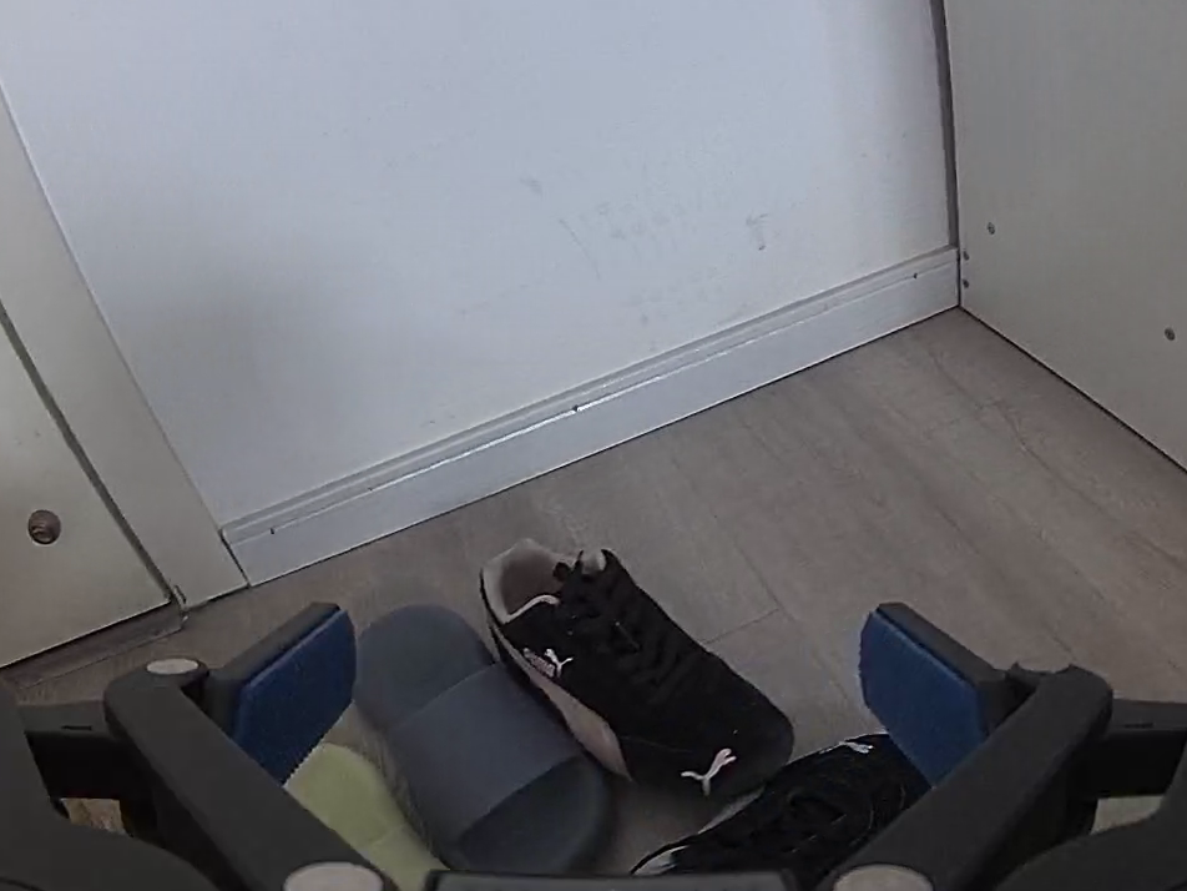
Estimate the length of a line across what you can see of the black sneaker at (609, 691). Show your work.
Actual size ≈ 9.2 cm
Edges: (572, 732), (674, 622)
Size in the image = sqrt((674 - 572)^2 + (732 - 622)^2) = 150 px
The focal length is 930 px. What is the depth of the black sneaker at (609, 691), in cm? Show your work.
Depth = focal length * actual size / size in the image = 930 * 9.2 / 150 = 57.0 cm
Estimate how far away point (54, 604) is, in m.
0.688
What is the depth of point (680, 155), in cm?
73.9
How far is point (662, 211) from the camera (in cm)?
75.6
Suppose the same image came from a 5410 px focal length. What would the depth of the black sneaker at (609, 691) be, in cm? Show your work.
Depth = focal length * actual size / size in the image = 5410 * 9.2 / 150 = 331.8 cm
